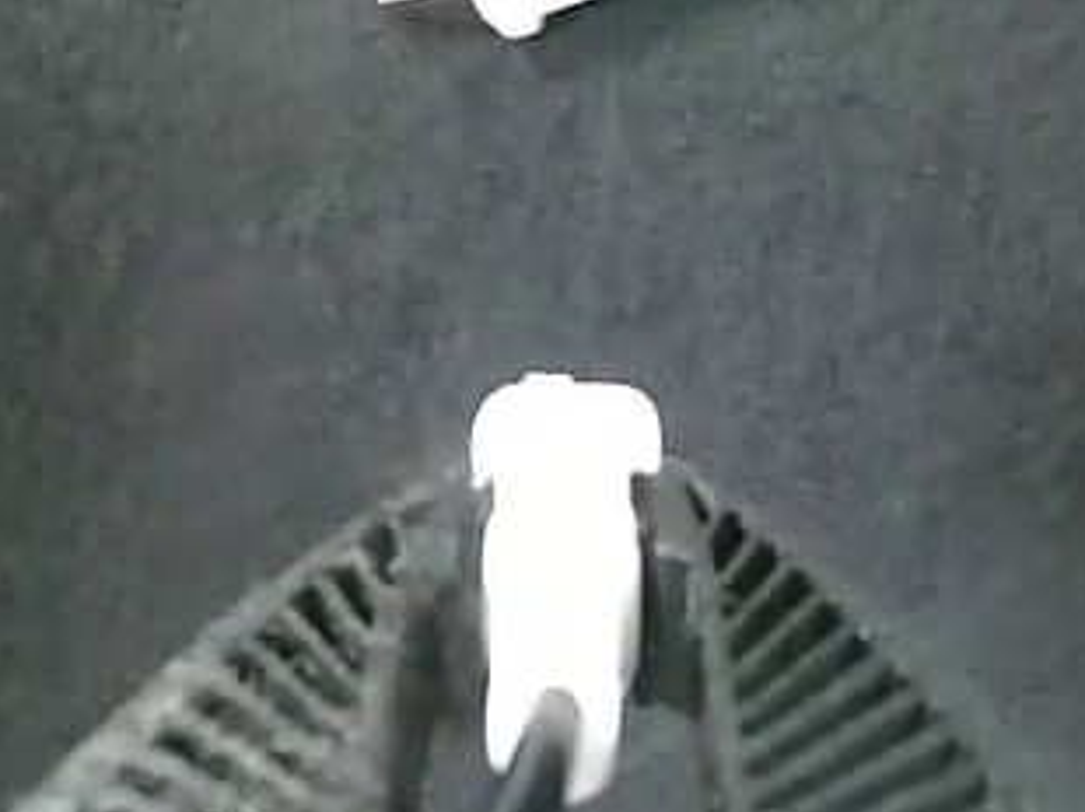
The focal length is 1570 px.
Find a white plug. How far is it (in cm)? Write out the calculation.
Pixel: (561, 596)
Edges: (480, 580), (640, 597)
Size in the image = sqrt((640 - 480)**2 + (597 - 580)**2) = 161 px
Physical size ~ 1.2 cm
Distance from the camera = focal length * physical size / size in the image = 1570 * 1.2 / 161 = 11.7 cm
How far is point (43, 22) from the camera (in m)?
0.222
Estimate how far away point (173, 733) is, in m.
0.097
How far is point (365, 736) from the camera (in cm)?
9.9
